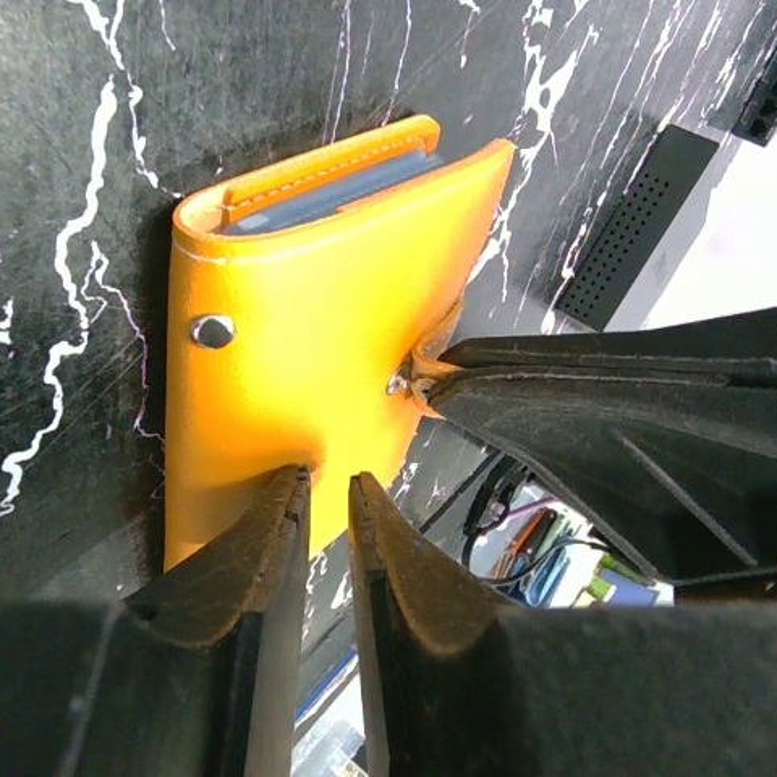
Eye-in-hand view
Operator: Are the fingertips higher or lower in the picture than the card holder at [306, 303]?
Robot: lower
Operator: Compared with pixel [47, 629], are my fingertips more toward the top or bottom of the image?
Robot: top
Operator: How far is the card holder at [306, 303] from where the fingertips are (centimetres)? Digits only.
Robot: 5.0
